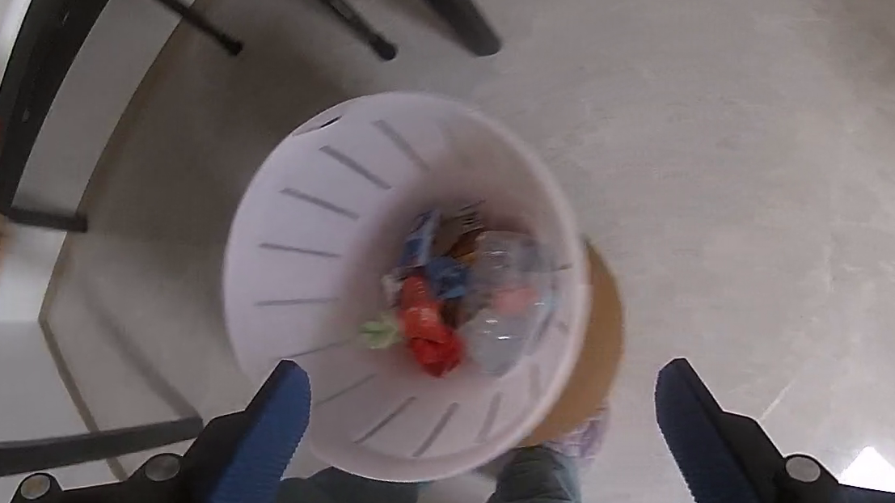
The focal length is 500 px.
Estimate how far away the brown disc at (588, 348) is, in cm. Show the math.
Real size: about 19.3 cm
Opposite edges: (560, 439), (613, 271)
Size in the image = sqrt((613 - 560)^2 + (439 - 271)^2) = 176 px
Distance = focal length * real size / size in the image = 500 * 19.3 / 176 = 54.8 cm
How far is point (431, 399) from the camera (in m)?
0.408
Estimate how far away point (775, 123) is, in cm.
71.0
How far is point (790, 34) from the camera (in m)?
0.709
